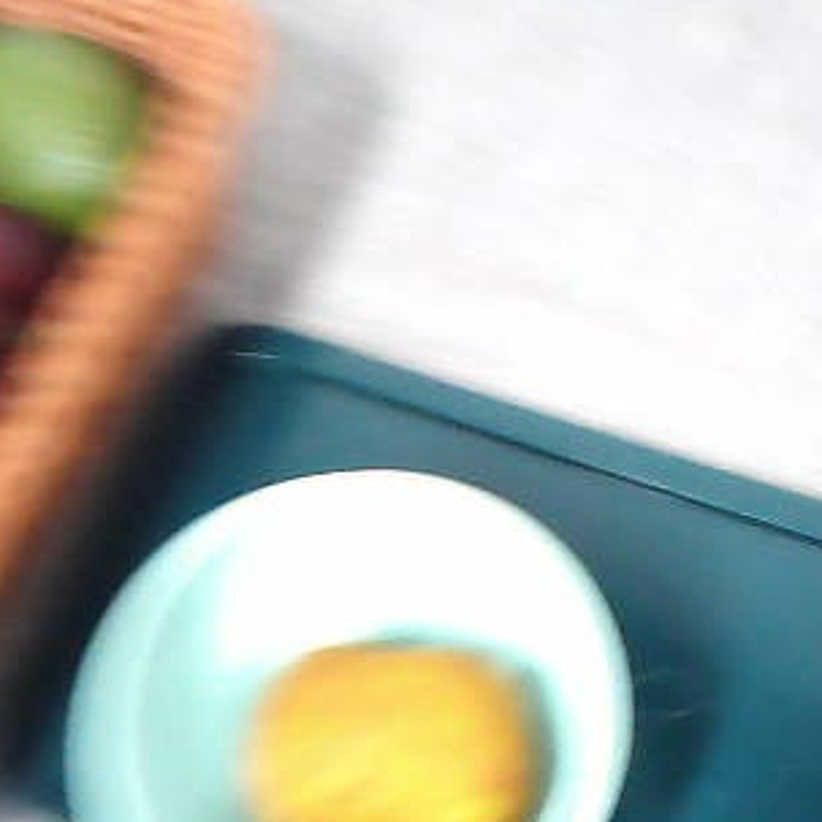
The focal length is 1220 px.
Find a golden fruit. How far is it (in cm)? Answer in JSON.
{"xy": [50, 131], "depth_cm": 33.7}
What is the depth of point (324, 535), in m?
0.31
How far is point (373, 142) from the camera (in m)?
0.39
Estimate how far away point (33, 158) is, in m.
0.34
